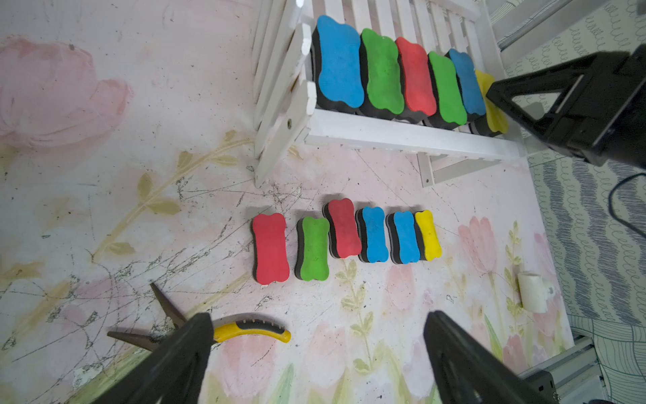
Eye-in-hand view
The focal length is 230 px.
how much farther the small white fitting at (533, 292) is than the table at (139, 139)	0.180 metres
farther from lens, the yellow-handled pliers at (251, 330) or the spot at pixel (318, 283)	The spot at pixel (318, 283)
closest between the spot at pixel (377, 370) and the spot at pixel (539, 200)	The spot at pixel (377, 370)
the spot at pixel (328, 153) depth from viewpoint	0.333 metres
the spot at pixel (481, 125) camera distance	0.245 metres
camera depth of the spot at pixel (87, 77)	0.231 metres
